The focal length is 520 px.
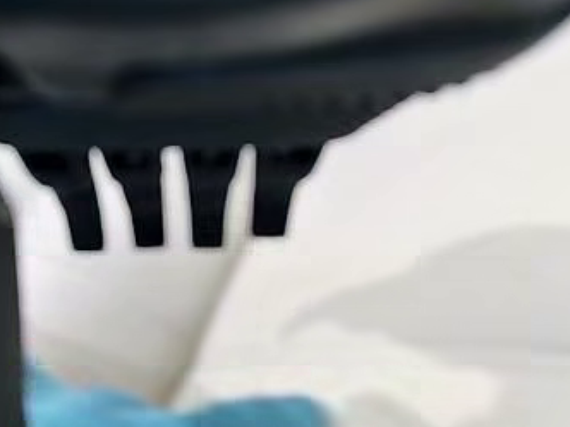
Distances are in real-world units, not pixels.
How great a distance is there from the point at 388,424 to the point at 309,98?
0.22m

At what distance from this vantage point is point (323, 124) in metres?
0.08

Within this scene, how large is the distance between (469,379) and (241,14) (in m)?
0.23

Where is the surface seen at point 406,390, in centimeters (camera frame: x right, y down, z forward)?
(5.8, 8.6, 26.0)

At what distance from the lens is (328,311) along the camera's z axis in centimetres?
33.9

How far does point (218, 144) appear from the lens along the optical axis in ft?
0.25

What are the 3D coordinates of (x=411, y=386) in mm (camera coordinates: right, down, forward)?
(60, 84, 260)

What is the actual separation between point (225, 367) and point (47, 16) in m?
0.34

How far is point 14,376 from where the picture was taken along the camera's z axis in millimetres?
80

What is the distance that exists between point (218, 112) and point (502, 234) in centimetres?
25.0

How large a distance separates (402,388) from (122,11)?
24.9 centimetres

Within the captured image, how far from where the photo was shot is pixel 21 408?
0.08m

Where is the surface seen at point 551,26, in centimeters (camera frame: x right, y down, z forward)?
(3.2, -2.2, 7.1)

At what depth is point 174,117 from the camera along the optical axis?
6.7cm

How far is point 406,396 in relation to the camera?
10.15 inches

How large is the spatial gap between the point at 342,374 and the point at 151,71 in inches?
10.33

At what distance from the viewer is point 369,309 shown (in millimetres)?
315

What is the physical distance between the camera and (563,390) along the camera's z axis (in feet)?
0.71
